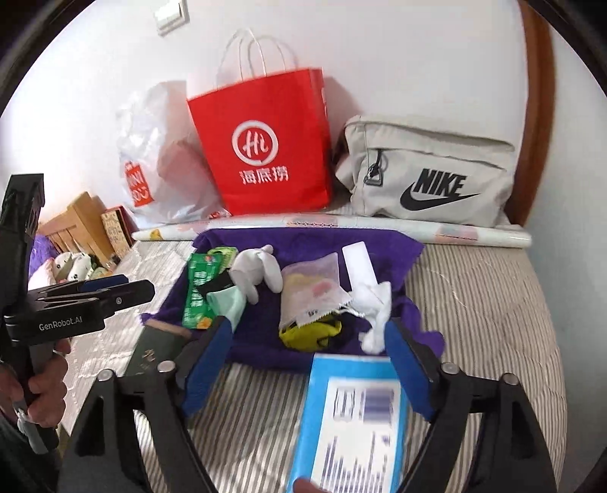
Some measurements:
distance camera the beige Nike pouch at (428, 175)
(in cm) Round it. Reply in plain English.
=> Somewhere near 32 centimetres.
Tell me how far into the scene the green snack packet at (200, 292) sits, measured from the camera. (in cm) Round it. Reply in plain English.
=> It's roughly 30 centimetres from the lens.
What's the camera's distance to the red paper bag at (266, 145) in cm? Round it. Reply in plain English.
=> The red paper bag at (266, 145) sits about 36 centimetres away.
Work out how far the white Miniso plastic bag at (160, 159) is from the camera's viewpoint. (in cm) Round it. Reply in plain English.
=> It's roughly 35 centimetres from the lens.
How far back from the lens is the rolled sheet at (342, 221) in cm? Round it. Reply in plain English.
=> 37 centimetres.
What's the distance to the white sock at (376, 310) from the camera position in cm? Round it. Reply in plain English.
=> Roughly 23 centimetres.
